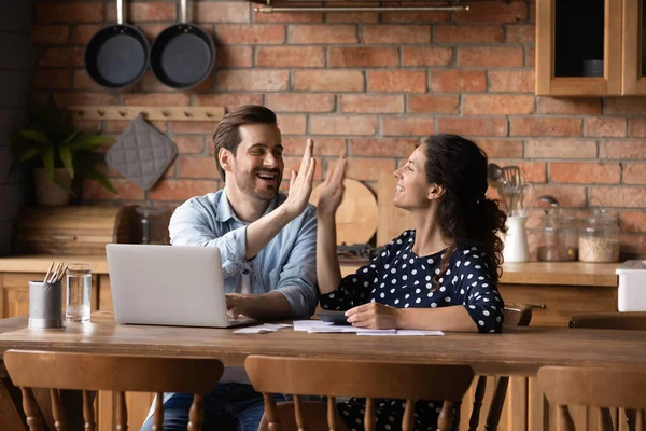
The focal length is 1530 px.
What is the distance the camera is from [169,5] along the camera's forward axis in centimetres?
681

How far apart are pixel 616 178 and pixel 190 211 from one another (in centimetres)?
252

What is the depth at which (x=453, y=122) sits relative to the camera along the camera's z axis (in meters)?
6.57

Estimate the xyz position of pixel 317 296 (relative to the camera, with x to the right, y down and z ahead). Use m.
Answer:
(-0.02, 0.23, 4.37)

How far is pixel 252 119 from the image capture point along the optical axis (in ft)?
15.0

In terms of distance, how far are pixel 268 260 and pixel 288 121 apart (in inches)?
90.2

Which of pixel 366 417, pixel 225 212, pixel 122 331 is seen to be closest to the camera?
pixel 366 417

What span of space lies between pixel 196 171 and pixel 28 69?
882mm

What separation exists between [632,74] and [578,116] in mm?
540

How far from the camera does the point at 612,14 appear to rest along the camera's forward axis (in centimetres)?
599

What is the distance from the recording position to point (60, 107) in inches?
274

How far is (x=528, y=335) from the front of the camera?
3.73 metres

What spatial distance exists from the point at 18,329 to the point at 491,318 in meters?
1.18

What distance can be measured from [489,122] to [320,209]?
2486 millimetres

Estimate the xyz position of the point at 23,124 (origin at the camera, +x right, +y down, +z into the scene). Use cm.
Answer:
(-132, -40, 675)

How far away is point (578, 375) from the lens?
9.07ft

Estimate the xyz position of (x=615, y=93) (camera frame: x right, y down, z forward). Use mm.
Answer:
(1153, -482, 6033)

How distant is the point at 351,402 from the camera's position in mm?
3818

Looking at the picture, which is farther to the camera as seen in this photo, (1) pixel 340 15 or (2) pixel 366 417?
(1) pixel 340 15

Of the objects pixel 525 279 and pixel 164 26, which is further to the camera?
pixel 164 26

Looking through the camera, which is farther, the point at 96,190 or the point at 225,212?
the point at 96,190

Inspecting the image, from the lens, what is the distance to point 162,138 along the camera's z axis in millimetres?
6858

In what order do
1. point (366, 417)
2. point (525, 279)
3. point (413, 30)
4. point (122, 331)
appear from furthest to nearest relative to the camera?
point (413, 30)
point (525, 279)
point (122, 331)
point (366, 417)
